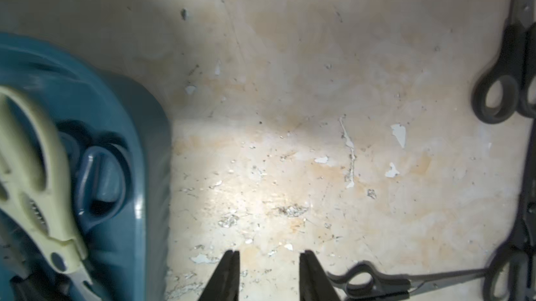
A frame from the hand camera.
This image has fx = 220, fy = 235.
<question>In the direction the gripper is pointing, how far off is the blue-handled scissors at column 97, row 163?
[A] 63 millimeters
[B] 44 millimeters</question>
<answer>[A]</answer>
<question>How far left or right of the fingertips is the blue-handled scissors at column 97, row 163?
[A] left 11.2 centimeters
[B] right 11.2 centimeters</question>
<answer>[A]</answer>
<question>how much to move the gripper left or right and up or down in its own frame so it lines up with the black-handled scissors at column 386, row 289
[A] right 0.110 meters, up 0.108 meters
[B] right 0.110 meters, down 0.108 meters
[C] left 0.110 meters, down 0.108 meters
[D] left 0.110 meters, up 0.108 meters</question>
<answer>[B]</answer>
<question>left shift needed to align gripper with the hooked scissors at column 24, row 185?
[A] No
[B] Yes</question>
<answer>[B]</answer>
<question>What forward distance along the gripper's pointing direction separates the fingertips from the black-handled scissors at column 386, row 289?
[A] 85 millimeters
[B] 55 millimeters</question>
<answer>[B]</answer>
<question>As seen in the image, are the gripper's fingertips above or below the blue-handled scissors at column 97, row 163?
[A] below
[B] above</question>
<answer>[A]</answer>
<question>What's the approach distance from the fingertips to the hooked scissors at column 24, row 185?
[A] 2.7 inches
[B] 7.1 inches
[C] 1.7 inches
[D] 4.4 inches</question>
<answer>[C]</answer>
